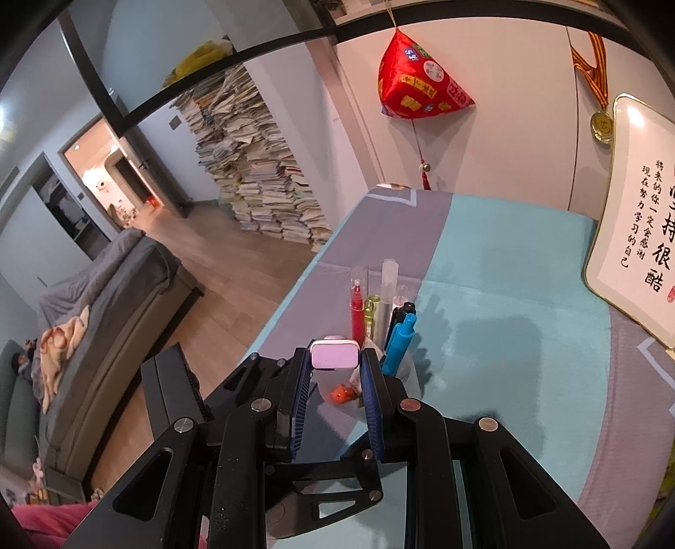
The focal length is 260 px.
- less depth (the point at (464, 107) vs the point at (300, 252)): point at (464, 107)
- nearer the camera, the point at (209, 229) or the point at (372, 475): point at (372, 475)
- greater camera distance (the point at (352, 72), the point at (149, 152)): point at (149, 152)
- distance from camera to the point at (128, 326) (inches): 41.5
- distance from the point at (128, 326) to the point at (149, 152) (inches): 95.0
- dist the point at (209, 229) to the point at (352, 72) (inches): 76.5
